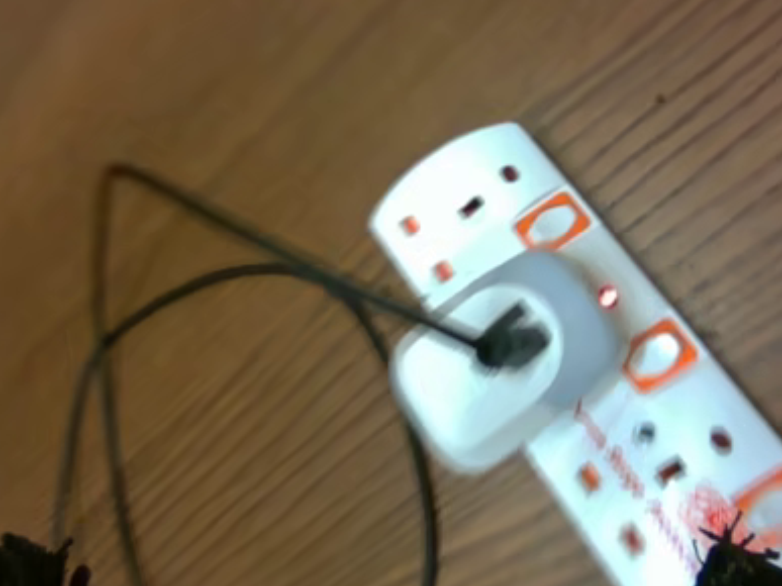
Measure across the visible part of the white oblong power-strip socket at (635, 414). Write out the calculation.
Actual size: about 6.5 cm
Edge pixels: (547, 484), (709, 356)
Apparent size = sqrt((709 - 547)^2 + (484 - 356)^2) = 206 px
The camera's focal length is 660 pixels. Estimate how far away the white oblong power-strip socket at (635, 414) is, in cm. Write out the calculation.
Depth = focal length * actual size / apparent size = 660 * 6.5 / 206 = 20.8 cm
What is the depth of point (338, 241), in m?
0.290
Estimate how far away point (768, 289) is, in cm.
20.9
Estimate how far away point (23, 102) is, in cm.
40.8
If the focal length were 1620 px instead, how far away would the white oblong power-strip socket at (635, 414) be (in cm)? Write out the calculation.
Depth = focal length * actual size / apparent size = 1620 * 6.5 / 206 = 51.1 cm
